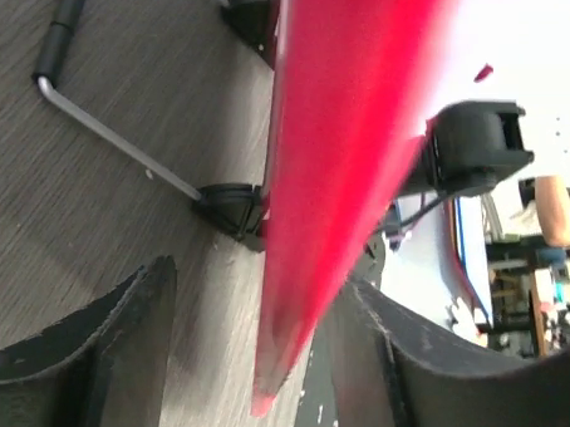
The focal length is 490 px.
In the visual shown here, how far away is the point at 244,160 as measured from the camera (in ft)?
1.078

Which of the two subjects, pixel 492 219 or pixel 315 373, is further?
pixel 492 219

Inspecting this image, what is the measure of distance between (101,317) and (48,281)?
0.106 m

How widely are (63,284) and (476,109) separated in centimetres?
40.9

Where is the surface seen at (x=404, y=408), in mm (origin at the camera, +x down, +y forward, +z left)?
(28, 72, -17)

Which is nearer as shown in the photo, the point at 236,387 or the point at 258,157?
the point at 236,387

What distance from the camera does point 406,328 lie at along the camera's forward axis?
0.091m

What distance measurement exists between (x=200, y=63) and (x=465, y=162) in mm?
274

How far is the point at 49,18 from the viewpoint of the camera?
20.5 centimetres

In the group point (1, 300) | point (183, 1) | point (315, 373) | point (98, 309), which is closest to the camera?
point (98, 309)

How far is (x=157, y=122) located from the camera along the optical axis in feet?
0.840

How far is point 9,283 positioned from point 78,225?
0.126 ft

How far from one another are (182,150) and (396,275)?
0.375 m

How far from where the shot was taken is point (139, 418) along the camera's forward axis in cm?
10.0

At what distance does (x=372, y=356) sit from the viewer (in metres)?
0.089

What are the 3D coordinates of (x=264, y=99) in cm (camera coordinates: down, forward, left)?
(-8.5, 36.8, 1.6)

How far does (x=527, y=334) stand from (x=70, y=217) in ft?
12.567

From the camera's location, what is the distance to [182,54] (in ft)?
0.939

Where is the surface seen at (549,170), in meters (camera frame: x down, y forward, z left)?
(-0.041, 0.470, -0.246)

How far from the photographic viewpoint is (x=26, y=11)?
19.5 centimetres

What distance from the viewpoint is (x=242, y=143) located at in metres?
0.331

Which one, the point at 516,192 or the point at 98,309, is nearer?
the point at 98,309

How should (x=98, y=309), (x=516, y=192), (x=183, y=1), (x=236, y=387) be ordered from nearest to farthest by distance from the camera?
(x=98, y=309) < (x=236, y=387) < (x=183, y=1) < (x=516, y=192)
